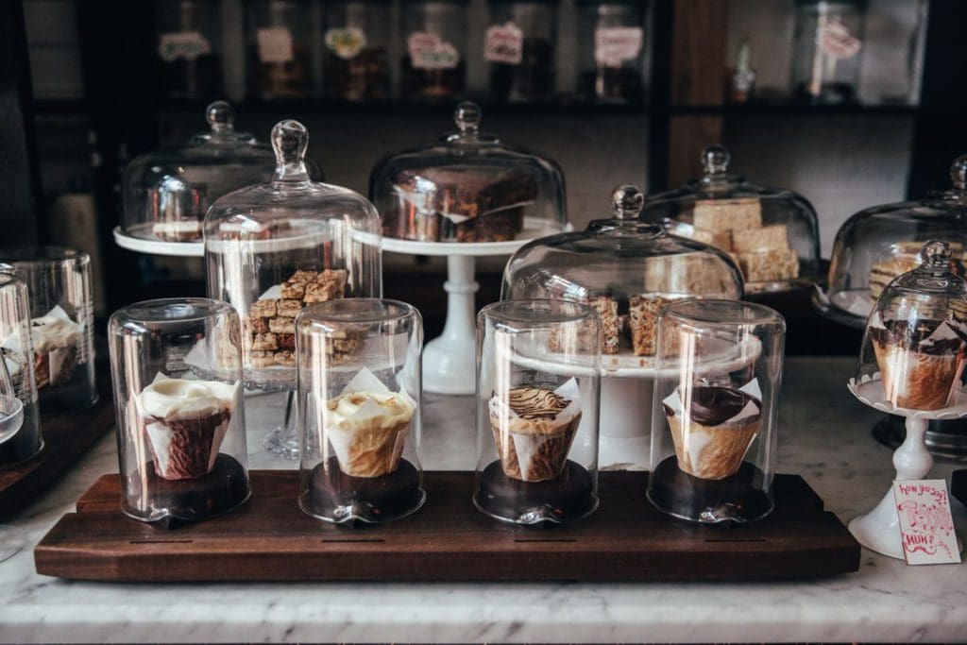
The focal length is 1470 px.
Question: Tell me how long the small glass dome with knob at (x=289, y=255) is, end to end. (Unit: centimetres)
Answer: 26.9 cm

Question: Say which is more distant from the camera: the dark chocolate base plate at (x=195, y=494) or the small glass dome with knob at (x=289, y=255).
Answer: the small glass dome with knob

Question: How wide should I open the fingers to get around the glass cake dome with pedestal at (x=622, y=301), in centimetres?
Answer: 27.6 cm

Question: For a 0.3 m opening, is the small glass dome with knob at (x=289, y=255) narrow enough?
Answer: yes

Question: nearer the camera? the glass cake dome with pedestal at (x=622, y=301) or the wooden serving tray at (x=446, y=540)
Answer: the wooden serving tray

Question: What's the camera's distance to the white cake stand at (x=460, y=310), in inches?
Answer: 71.3 in

